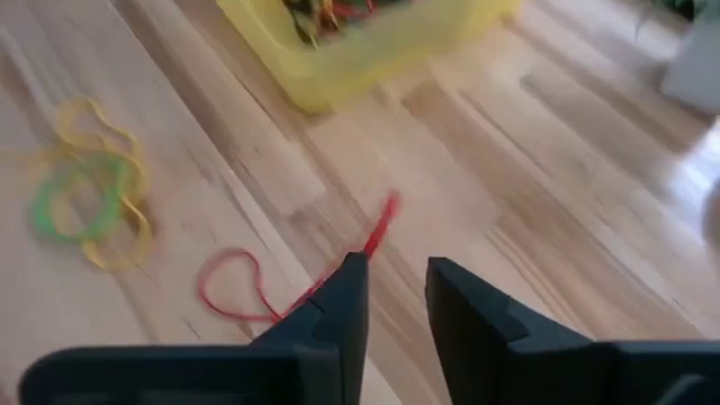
**Question:** What distance separates point (x=487, y=275) from the camera in m?
**Answer:** approximately 0.221 m

**Question:** What distance is point (x=473, y=77) from the camera at in m?
**Answer:** approximately 0.293 m

**Question:** Any idea how far point (x=594, y=298) is from point (x=487, y=275) in m?
**Answer:** approximately 0.064 m

